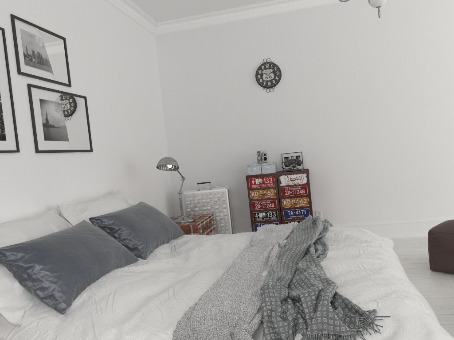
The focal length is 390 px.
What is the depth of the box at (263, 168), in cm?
487.8
